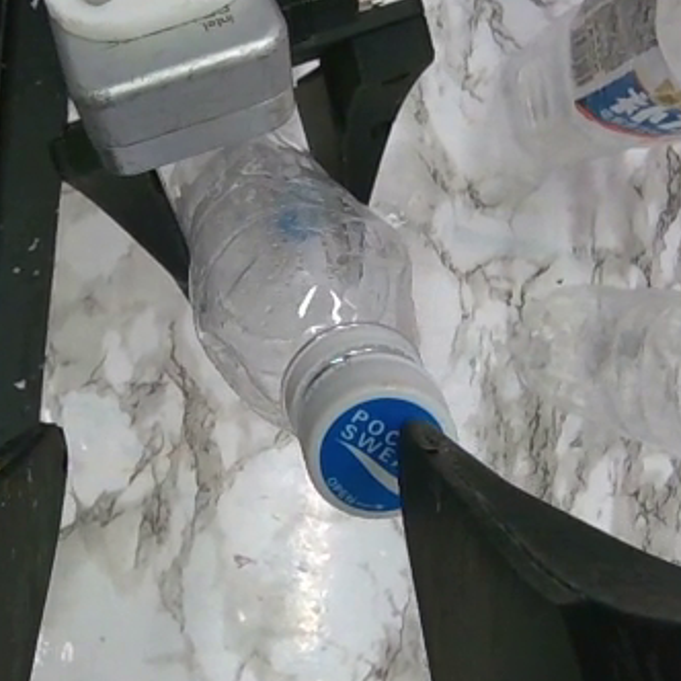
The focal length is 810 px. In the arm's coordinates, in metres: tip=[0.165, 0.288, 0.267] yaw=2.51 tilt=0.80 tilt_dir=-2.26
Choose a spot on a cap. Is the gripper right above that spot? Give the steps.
Cap: pixel (359, 382)
Going straight down, the gripper lands at: (219, 337)
Gap right in the image ≈ 0.025 m
Gap up in the image ≈ 0.010 m (measured in the arm's xy plane; from this camera angle, the point appears below the landing spot)
Image right, in the arm's axes = (cos(yaw), sin(yaw)) = (cos(2.51), sin(2.51)) = (-0.807, 0.590)
Image up, in the arm's axes = (-sin(yaw), cos(yaw)) = (-0.590, -0.807)
Move = gap right × image right + gap up × image up = 0.025 × (-0.807, 0.590) + 0.010 × (-0.590, -0.807) = (-0.026, 0.007) m
New position = tip + move = (0.165, 0.288) + (-0.026, 0.007) = (0.139, 0.295) m
Distance to move = √((-0.026)² + 0.007²) = 0.027 m
Lined up (within 0.02 m)? 0.027 ≥ 0.02, so no
